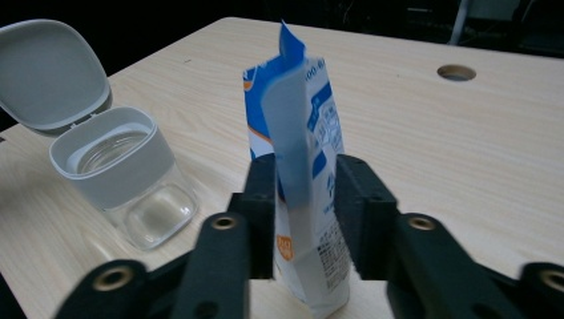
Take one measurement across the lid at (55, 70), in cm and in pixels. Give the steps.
True size ≈ 8.8 cm
Edges: (55, 21), (55, 134)
Size in the image = 134 - 21 = 113 px
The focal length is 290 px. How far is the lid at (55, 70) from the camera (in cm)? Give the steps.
Distance = focal length · true size / size in the image = 290 · 8.8 / 113 = 22.6 cm
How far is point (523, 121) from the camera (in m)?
0.323
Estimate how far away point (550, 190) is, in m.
0.257
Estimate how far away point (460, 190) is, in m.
0.268
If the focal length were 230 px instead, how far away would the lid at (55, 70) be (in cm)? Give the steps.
Distance = focal length · true size / size in the image = 230 · 8.8 / 113 = 17.9 cm
